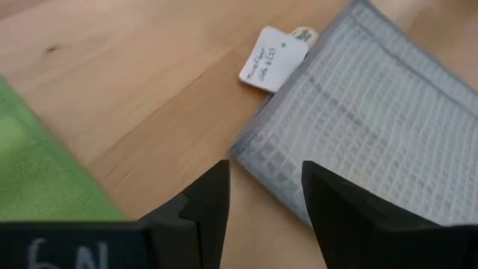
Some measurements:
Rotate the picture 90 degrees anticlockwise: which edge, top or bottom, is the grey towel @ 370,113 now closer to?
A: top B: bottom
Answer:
A
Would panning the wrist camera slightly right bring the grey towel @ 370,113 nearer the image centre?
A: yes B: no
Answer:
A
